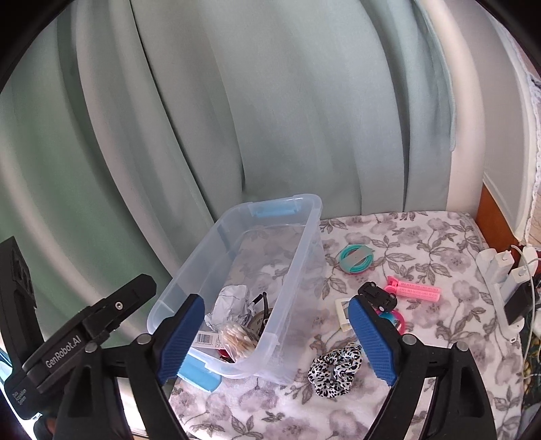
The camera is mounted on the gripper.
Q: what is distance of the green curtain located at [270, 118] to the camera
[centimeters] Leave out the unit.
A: 35.2
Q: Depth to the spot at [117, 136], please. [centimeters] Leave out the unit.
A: 26.9
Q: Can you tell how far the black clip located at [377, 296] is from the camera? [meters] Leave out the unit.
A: 0.306
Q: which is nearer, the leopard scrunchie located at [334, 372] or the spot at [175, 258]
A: leopard scrunchie located at [334, 372]
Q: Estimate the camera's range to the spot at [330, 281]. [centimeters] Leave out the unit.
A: 39.5
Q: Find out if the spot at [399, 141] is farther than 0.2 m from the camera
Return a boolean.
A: true
